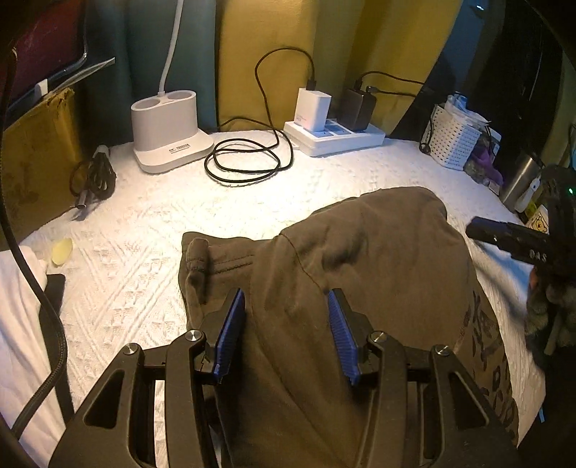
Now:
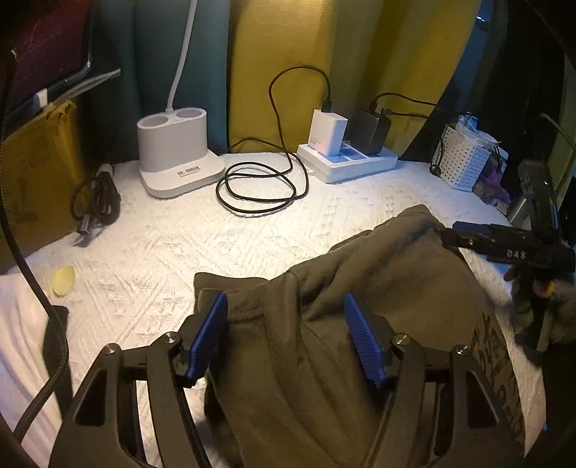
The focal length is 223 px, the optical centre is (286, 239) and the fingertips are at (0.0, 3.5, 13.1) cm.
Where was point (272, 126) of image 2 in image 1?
[260, 106]
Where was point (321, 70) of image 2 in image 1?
[304, 51]
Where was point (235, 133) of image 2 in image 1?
[224, 113]
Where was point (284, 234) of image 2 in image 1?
[266, 200]
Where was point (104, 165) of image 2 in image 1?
[101, 146]
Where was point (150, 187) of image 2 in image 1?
[143, 163]
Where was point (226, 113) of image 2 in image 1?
[215, 95]
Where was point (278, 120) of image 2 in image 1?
[265, 99]
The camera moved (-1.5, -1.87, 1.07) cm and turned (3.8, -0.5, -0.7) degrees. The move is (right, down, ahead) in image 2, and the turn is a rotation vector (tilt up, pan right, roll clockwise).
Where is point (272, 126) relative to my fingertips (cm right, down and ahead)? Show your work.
Same point in image 1: (260, 106)
Lens distortion: too large to triangulate
Depth ≈ 29.2 cm
Right of the camera ≈ -2.0 cm
Down from the camera ≈ -16.2 cm
From the fingertips = (right, down, depth) - fingertips = (-2.0, -16.2, 29.2) - (0.0, 3.5, 13.1) = (-2.0, -19.7, 16.1) cm
Between the fingers? no
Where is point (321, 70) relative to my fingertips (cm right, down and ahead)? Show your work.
Same point in image 1: (304, 51)
Lens distortion: too large to triangulate
Depth ≈ 21.8 cm
Right of the camera ≈ 4.3 cm
Down from the camera ≈ -21.2 cm
From the fingertips = (right, down, depth) - fingertips = (4.3, -21.2, 21.8) - (0.0, 3.5, 13.1) = (4.3, -24.7, 8.7) cm
Between the fingers? no
